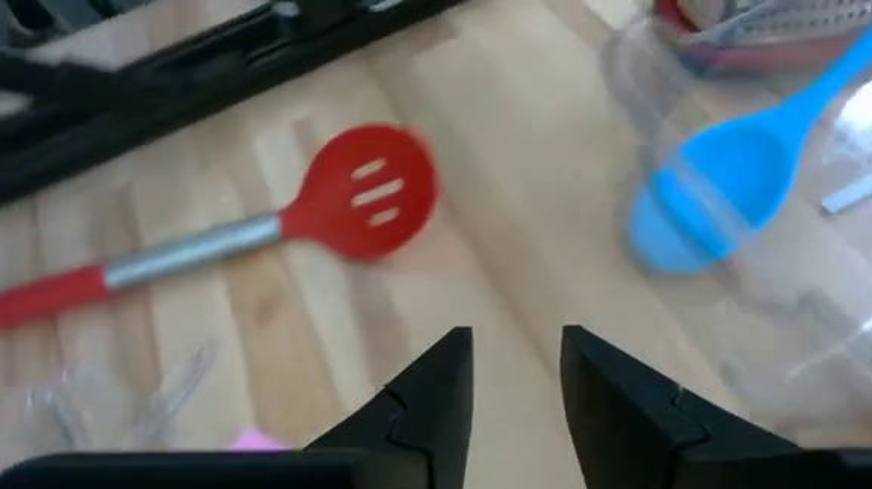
How far sideways must you move the gripper to be aligned with the blue spoon at (741, 156)? (Unit: centimetres) Roughly is fine. Write numbers in words.
Twelve centimetres to the right.
What's the depth to the red spoon at (360, 209)? (Unit: centimetres) Roughly is fine. Write numbers in words.
Twenty-eight centimetres.
does the gripper need to shift right to line up with the red spoon at (360, 209)
Answer yes or no.
No.
